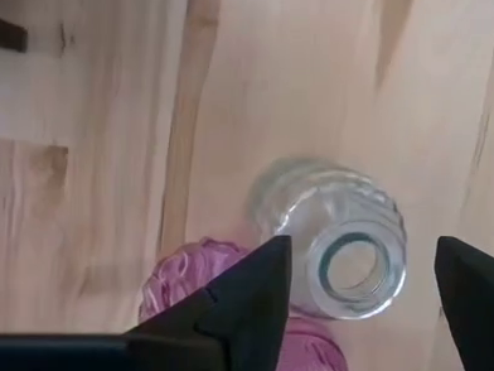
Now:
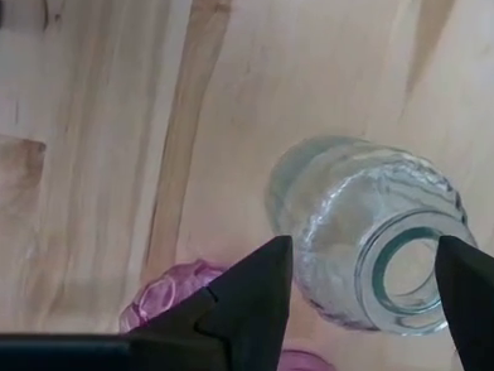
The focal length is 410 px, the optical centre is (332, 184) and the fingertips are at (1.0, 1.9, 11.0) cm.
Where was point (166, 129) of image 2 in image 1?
[170, 130]
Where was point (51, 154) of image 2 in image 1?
[73, 157]
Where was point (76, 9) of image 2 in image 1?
[86, 31]
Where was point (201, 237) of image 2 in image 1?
[205, 221]
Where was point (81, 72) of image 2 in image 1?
[94, 85]
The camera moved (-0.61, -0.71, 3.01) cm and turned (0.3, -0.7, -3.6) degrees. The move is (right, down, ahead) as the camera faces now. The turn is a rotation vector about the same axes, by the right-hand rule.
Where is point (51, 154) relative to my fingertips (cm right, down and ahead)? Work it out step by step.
Same point in image 1: (73, 157)
Lens distortion: small
Corrected for the turn = (73, 157) rotated by (-0.3, 0.7, 3.6) degrees = (82, 143)
Shift in x = 82 - 51 = 31 px
Pixels from centre = 82 - 332 = -250 px
Depth = (focal length · move right - pixels from centre · move ahead) / shift = (410 · (-0.61) - (-250) · 3.01) / 31 = (-250.1 - (-752.5)) / 31 = 502.4 / 31 = 16.2 cm
Right of the camera ≈ -11.3 cm
Down from the camera ≈ -1.2 cm
Offset = (right, down, depth) - fingertips = (-11.3, -1.2, 16.2) - (1.0, 1.9, 11.0) = (-12.3, -3.1, 5.2) cm
Between the fingers? no
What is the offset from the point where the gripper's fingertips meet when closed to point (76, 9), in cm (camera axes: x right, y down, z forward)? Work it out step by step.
Same point in image 1: (86, 31)
Lens distortion: small
Corrected for the turn = (86, 31) rotated by (-0.3, 0.7, 3.6) degrees = (103, 20)
Shift in x = 103 - 76 = 27 px
Pixels from centre = 103 - 332 = -229 px
Depth = (focal length · move right - pixels from centre · move ahead) / shift = (410 · (-0.61) - (-229) · 3.01) / 27 = (-250.1 - (-689.29)) / 27 = 439.19 / 27 = 16.3 cm
Right of the camera ≈ -10.4 cm
Down from the camera ≈ -7.0 cm
Offset = (right, down, depth) - fingertips = (-10.4, -7.0, 16.3) - (1.0, 1.9, 11.0) = (-11.4, -8.9, 5.3) cm
Between the fingers? no
